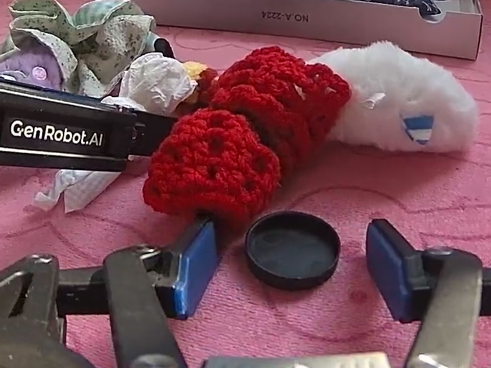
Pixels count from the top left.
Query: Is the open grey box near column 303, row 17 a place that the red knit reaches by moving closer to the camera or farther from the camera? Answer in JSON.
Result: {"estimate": "farther"}
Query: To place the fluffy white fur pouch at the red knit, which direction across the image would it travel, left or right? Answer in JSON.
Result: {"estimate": "left"}
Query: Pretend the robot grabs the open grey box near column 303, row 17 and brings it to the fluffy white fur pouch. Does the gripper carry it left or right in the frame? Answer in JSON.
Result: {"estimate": "right"}
